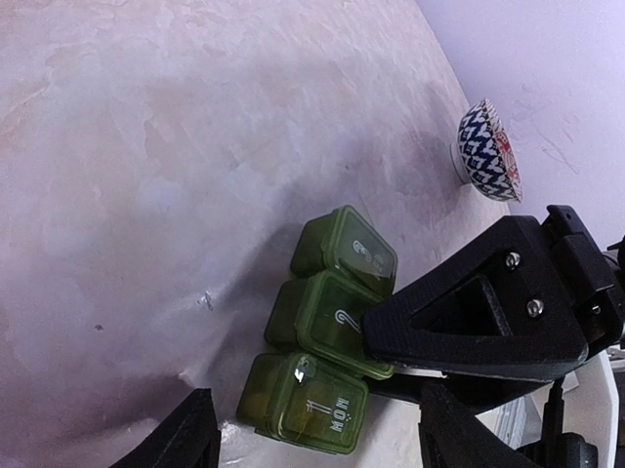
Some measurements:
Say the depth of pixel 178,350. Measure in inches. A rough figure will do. Close to 4 in.
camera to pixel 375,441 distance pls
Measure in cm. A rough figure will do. That's 15 cm.
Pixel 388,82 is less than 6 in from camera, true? No
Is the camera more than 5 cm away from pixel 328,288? Yes
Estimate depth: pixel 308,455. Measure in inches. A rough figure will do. 5 in.
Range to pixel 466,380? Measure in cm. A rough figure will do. Roughly 14 cm from the viewpoint.
